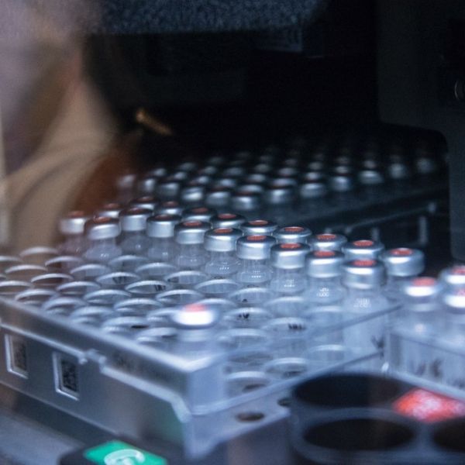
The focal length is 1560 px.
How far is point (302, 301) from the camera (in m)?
0.449
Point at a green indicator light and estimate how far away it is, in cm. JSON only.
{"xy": [122, 455], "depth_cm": 39.5}
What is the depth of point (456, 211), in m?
0.542
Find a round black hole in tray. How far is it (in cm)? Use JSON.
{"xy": [359, 435], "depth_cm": 38.4}
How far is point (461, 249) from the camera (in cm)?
54.0
